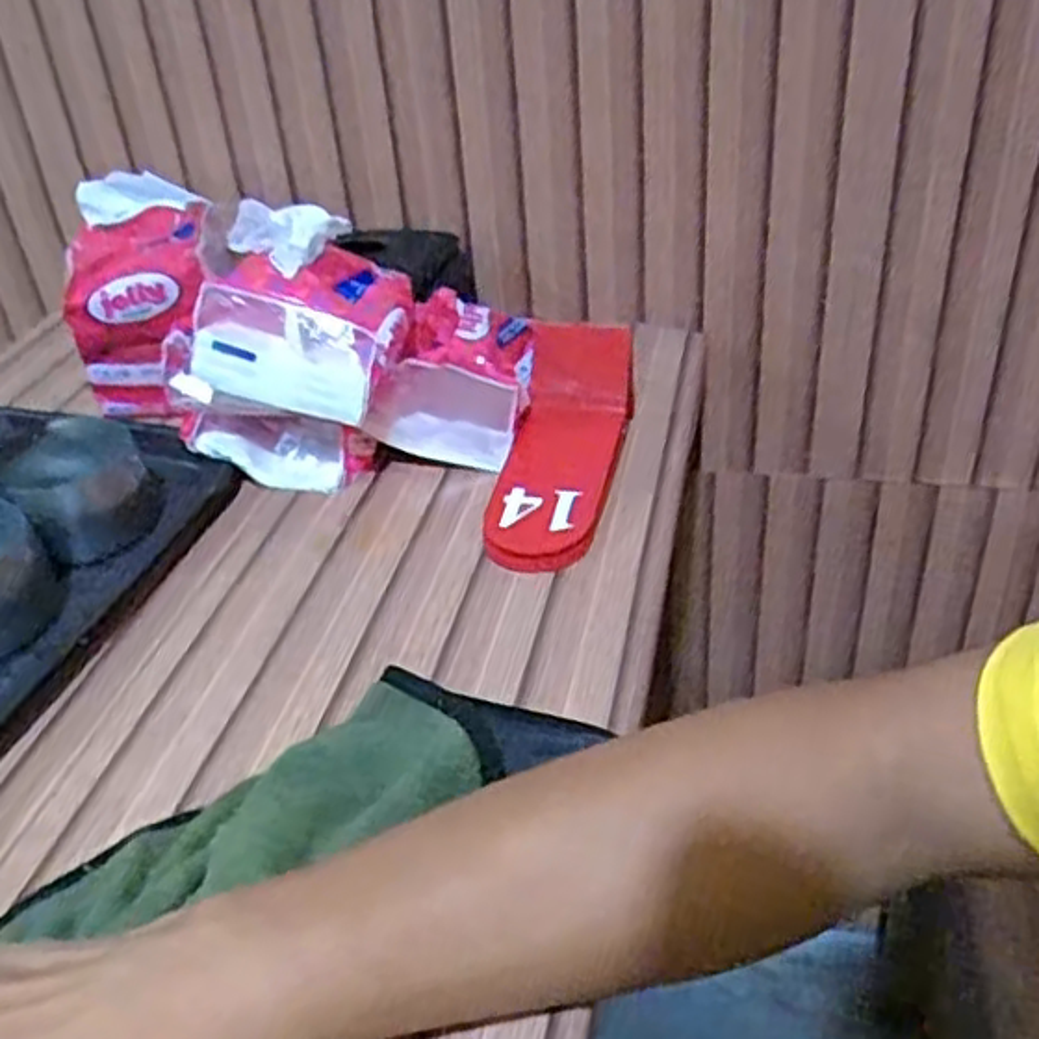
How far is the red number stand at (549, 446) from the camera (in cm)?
59.4
